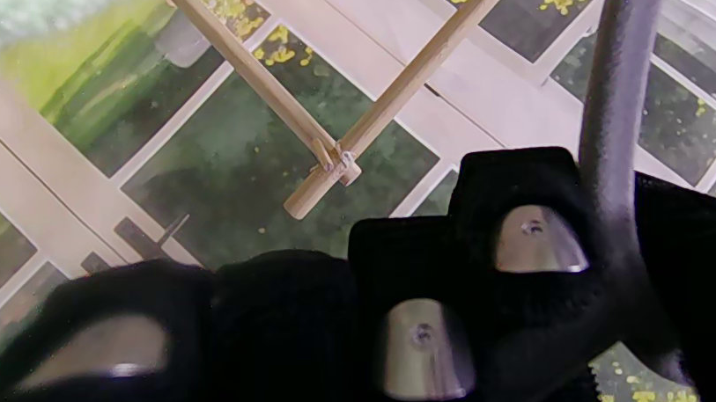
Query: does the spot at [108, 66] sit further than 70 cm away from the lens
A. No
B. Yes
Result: A
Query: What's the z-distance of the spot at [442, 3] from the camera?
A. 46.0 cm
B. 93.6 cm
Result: A
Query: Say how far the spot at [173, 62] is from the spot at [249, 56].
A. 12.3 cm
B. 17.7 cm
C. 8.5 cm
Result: B
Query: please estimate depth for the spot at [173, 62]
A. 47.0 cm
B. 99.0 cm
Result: A
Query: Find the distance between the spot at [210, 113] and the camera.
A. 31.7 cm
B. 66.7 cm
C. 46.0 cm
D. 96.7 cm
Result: C
